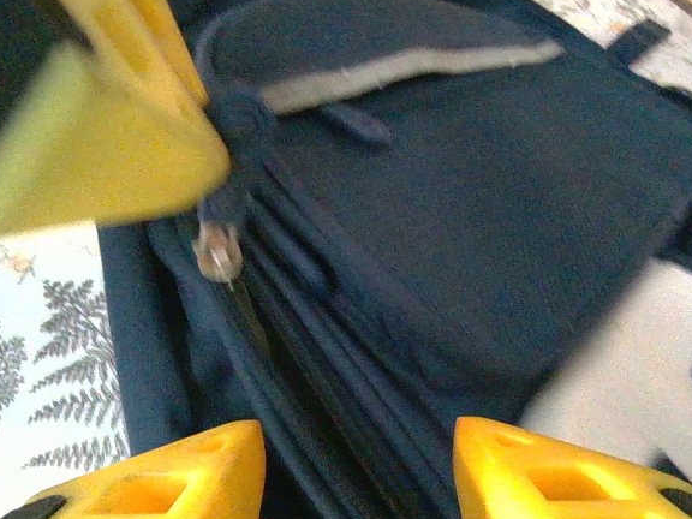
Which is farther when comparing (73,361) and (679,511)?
(73,361)

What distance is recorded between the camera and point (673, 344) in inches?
6.07

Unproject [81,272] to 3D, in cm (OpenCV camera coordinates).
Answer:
(-12.8, 0.6, 22.7)

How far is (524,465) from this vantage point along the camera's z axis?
0.070m

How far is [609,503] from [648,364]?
0.362ft

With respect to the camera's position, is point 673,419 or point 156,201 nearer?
point 156,201

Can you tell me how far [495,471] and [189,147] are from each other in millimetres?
69

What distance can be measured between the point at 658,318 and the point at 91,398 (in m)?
0.222

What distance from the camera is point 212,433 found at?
8.4 cm

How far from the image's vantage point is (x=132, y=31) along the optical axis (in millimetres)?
71

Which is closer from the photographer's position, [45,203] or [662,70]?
[45,203]

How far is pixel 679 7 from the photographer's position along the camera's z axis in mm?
421

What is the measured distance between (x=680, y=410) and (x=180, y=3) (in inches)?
13.95

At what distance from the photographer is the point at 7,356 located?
20.3 cm

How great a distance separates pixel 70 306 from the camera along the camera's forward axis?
217 mm

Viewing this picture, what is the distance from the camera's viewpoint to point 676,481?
0.212ft

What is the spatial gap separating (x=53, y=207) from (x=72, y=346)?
170 millimetres

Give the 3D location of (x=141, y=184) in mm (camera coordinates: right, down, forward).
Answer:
(-32, -12, 74)

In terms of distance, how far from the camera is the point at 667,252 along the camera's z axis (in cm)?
17.5

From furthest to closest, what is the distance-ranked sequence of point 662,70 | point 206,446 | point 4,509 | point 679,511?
point 662,70, point 4,509, point 206,446, point 679,511

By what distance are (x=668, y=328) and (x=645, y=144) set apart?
103 mm

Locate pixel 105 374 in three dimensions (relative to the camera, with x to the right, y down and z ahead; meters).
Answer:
(-0.104, 0.050, 0.203)

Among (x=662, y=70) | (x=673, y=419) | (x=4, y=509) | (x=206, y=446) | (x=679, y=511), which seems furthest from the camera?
(x=662, y=70)
